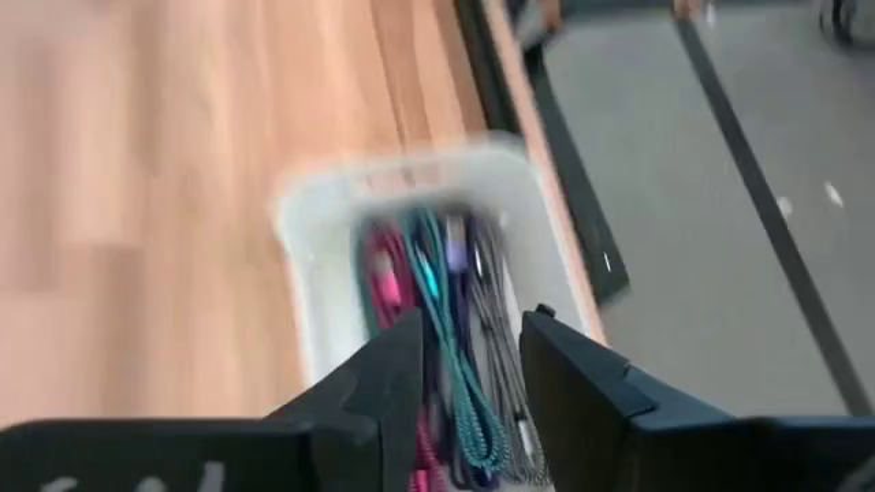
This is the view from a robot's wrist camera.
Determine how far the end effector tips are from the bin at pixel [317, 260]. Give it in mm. 190 millimeters
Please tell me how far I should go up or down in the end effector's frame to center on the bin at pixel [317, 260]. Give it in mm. down 49 millimeters
